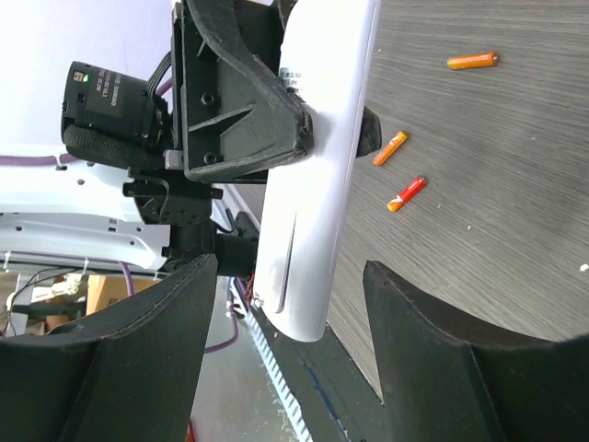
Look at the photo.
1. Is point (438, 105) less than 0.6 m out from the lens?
Yes
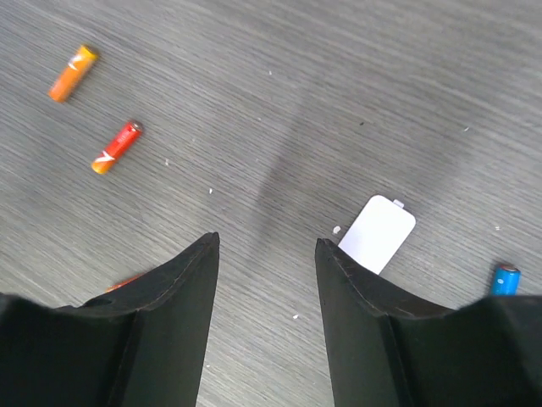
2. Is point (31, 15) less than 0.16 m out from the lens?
No
